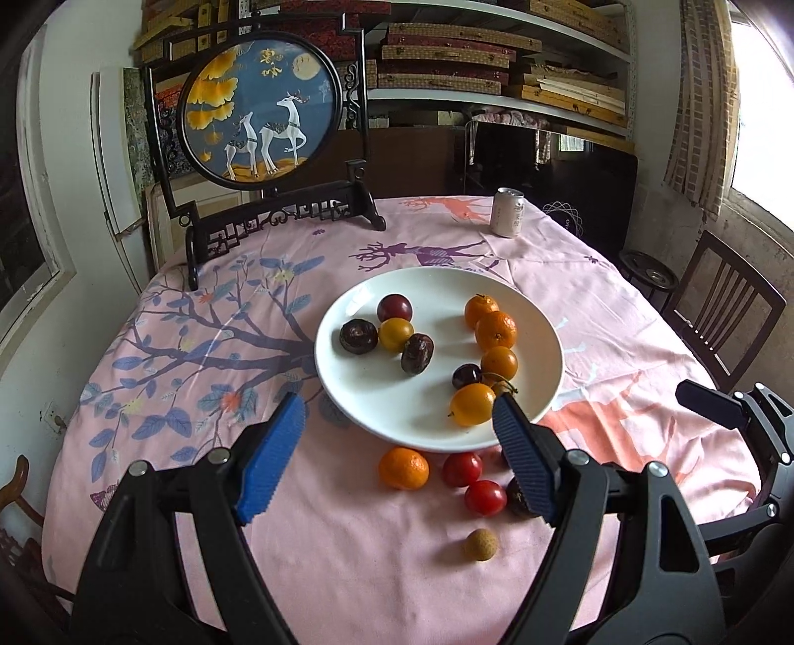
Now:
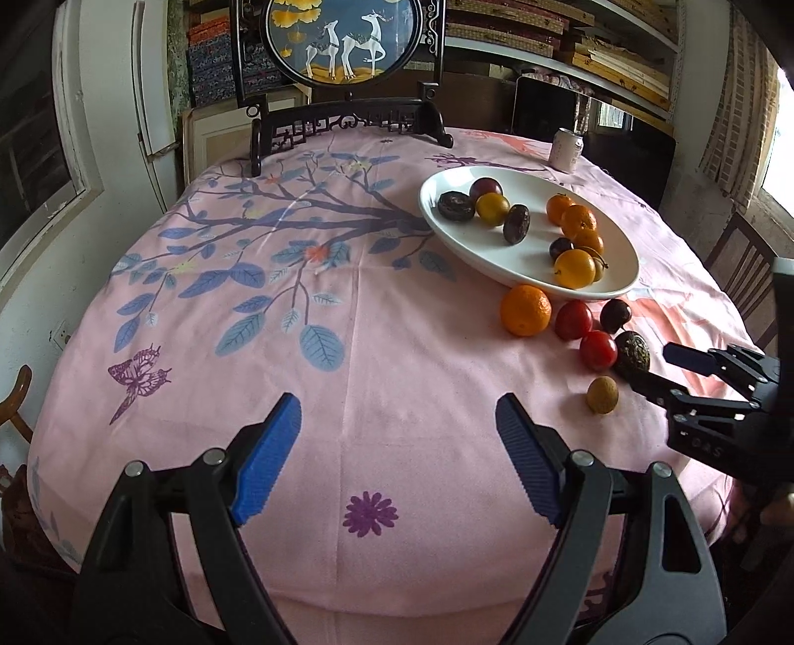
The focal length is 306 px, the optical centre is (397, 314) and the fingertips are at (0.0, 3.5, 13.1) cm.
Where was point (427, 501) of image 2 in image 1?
[307, 625]
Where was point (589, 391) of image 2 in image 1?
[467, 540]
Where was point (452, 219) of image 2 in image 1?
[353, 353]
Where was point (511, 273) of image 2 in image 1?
[387, 436]
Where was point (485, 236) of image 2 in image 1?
[385, 369]
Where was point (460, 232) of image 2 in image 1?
[359, 369]
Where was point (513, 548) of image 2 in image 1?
out of view
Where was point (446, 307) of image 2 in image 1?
[335, 461]
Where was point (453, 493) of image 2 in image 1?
[329, 622]
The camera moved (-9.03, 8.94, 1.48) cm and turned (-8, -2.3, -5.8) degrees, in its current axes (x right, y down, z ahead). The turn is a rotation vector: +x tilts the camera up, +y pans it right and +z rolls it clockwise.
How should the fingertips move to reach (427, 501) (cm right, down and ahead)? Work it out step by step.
In image 1: (307, 625)
Lens distortion: too large to triangulate
Estimated depth ≈ 13.5 cm
Right of the camera ≈ 1.5 cm
Down from the camera ≈ 9.6 cm
From the fingertips = (right, down, depth) − fingertips = (1.5, 9.6, 13.5) − (0.0, 3.5, 13.1) = (1.5, 6.1, 0.4) cm
Between the fingers? no
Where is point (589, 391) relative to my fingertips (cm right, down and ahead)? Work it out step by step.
In image 1: (467, 540)
Lens distortion: too large to triangulate
Estimated depth ≈ 17.3 cm
Right of the camera ≈ 13.1 cm
Down from the camera ≈ 5.2 cm
From the fingertips = (right, down, depth) − fingertips = (13.1, 5.2, 17.3) − (0.0, 3.5, 13.1) = (13.1, 1.7, 4.2) cm
Between the fingers? no
